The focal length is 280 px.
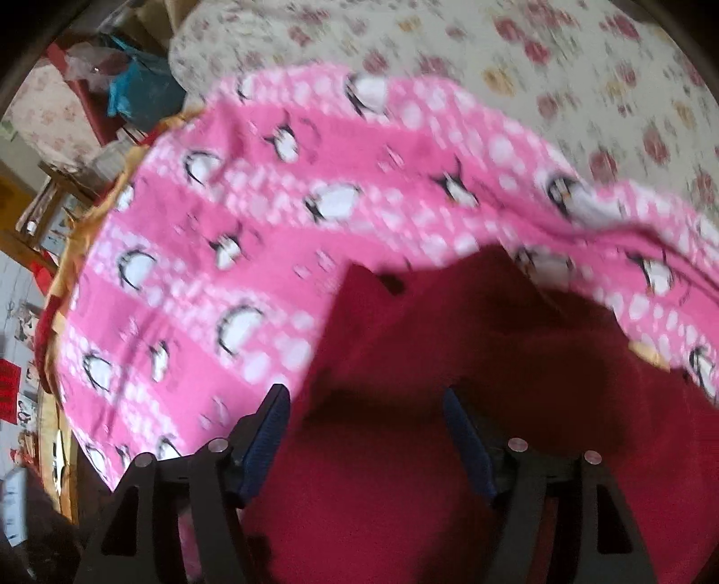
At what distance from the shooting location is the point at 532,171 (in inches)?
5.26

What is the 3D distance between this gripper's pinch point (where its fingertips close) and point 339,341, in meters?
0.035

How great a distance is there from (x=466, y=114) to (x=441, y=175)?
0.066 m

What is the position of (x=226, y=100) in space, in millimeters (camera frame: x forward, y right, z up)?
(249, -181, 290)

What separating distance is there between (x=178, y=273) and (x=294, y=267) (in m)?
0.152

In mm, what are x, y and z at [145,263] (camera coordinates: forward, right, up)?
(238, -244, 63)

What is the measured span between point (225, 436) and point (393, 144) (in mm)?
268

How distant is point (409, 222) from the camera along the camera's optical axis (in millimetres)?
213

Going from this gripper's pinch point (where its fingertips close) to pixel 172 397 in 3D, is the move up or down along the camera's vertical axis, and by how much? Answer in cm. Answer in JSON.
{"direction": "down", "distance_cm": 3.7}

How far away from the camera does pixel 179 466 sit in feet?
0.204

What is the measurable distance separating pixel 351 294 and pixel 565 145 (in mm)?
200

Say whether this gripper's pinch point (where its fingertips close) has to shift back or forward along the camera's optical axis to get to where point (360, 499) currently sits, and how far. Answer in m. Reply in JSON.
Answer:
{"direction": "back", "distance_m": 0.020}

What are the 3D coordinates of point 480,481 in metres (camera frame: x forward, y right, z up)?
(0.067, 0.035, -0.048)

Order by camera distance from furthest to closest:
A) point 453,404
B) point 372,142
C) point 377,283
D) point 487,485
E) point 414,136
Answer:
point 372,142
point 414,136
point 377,283
point 453,404
point 487,485

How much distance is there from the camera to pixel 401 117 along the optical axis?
181 millimetres

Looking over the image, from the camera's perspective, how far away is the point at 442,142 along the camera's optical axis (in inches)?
7.04

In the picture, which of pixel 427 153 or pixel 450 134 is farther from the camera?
pixel 427 153

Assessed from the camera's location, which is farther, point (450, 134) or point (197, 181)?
point (197, 181)

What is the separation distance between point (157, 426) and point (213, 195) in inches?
9.87

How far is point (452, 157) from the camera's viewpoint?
0.184 metres

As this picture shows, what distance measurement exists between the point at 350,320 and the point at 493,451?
0.344ft

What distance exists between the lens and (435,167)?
0.204 metres

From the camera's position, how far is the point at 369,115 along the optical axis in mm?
194

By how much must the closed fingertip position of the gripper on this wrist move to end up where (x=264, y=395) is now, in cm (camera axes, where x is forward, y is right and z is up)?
(4.5, -6.7, -1.5)

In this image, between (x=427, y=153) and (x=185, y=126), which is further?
(x=185, y=126)

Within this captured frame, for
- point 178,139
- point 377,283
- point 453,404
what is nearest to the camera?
point 453,404

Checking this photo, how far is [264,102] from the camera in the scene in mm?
230
